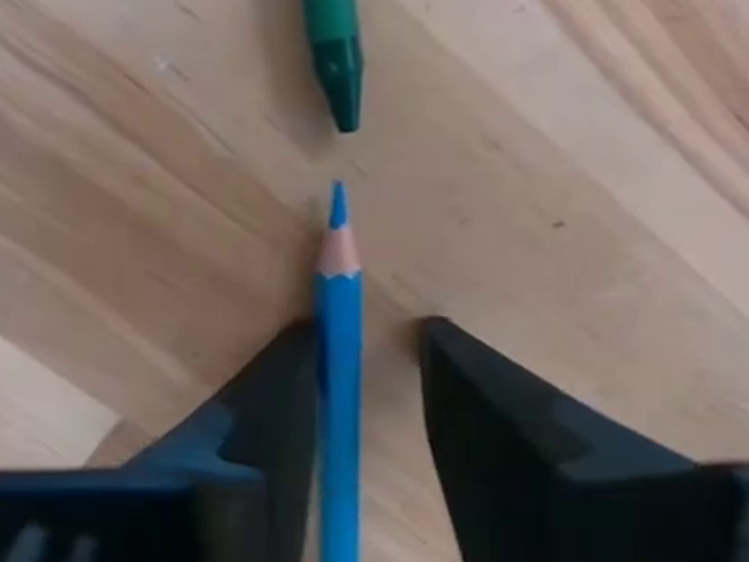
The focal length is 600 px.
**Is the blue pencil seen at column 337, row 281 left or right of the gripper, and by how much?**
0.7 cm left.

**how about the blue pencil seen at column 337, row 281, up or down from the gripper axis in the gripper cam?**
Up.

